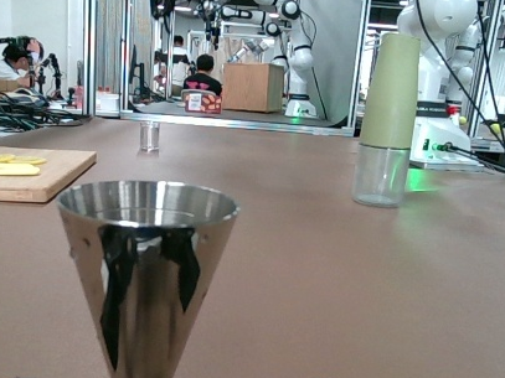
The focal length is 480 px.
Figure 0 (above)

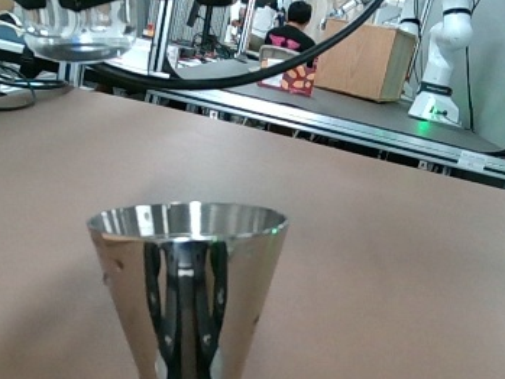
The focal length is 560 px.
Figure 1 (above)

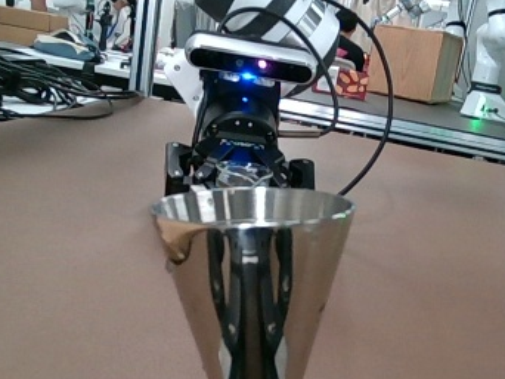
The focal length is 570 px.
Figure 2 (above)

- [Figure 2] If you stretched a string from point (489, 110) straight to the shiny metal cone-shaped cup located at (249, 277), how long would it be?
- ~2443 millimeters
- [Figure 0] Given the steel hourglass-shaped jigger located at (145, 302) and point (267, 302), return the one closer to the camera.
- the steel hourglass-shaped jigger located at (145, 302)
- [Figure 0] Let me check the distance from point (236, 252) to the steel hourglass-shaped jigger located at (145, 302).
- ~316 millimeters
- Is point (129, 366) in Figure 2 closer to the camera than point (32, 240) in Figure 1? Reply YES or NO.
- YES
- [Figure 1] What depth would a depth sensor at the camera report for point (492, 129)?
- ~2094 millimeters
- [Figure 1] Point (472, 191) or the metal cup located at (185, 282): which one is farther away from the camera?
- point (472, 191)
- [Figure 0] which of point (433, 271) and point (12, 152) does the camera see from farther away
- point (12, 152)
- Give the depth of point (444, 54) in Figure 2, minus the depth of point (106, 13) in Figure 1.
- 2371 millimeters
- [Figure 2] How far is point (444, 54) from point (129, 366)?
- ~2667 millimeters
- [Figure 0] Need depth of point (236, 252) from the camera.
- ~439 millimeters
